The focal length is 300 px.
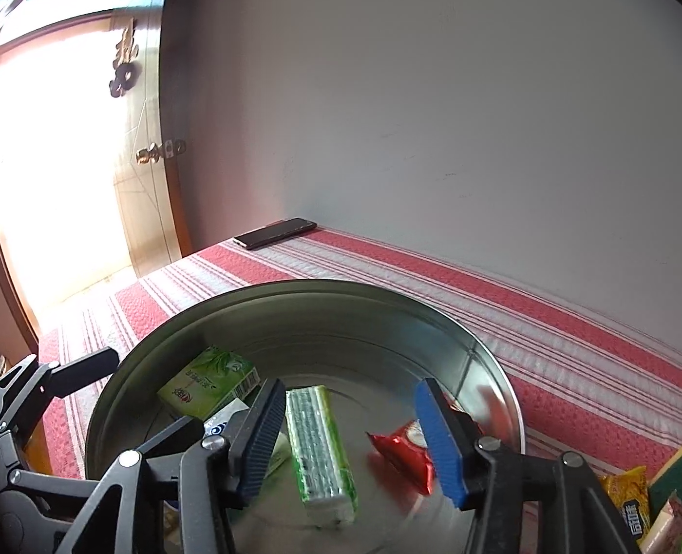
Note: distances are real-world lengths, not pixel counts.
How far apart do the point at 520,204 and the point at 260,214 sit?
23.29 inches

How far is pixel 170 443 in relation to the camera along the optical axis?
0.096 metres

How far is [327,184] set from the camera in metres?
0.575

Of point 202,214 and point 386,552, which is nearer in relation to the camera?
point 386,552

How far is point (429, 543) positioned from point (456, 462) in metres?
0.119

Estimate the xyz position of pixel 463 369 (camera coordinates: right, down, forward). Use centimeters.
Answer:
(9.1, 6.8, 20.3)

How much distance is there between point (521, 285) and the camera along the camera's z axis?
1.289 ft

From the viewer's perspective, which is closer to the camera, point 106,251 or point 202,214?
point 202,214

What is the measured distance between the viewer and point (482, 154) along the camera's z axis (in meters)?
0.372

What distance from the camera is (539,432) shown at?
17.8 centimetres

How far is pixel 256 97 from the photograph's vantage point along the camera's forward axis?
1.961 ft

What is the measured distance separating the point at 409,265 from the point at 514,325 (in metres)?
0.186

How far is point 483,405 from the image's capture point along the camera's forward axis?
0.171m

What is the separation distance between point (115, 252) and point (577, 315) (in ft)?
9.757

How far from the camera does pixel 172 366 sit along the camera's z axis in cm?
21.2

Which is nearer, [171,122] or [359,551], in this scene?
[359,551]

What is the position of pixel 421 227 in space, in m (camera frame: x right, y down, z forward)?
(0.133, -0.084, 0.483)

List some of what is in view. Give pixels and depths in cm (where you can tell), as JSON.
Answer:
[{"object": "yellow snack packet", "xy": [630, 502]}, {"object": "small red snack packet", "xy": [405, 450], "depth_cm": 15.2}]
